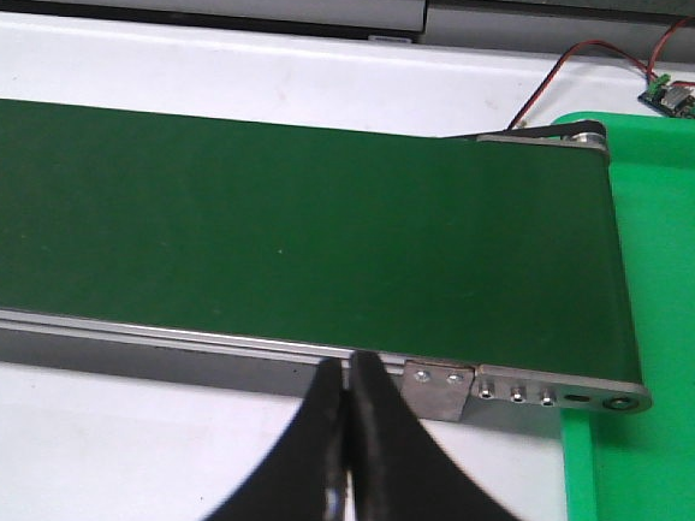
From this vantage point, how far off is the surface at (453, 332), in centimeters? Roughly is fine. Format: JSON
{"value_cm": 29}

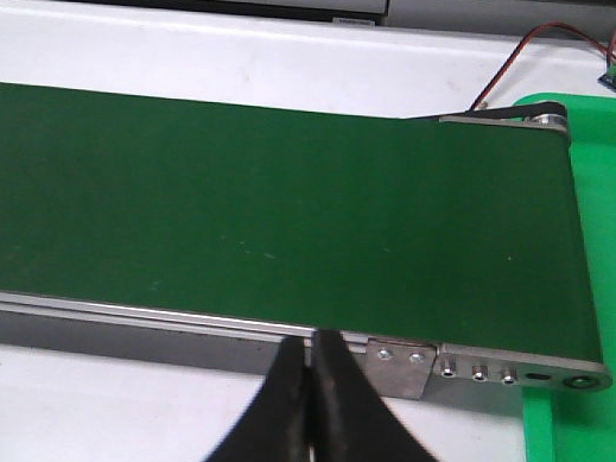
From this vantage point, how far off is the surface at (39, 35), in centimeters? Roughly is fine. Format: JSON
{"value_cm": 53}

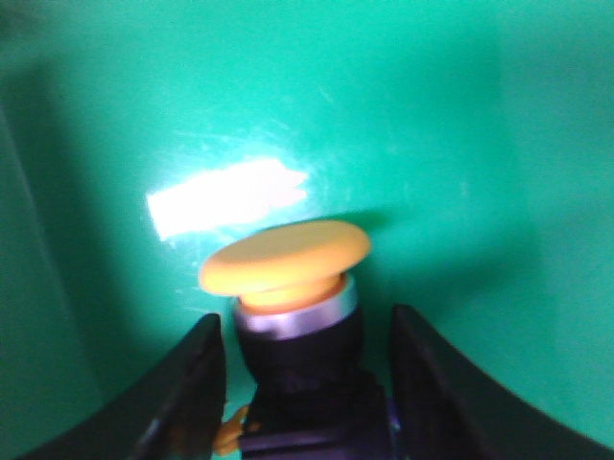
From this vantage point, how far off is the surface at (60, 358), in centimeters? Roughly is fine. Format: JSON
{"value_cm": 13}

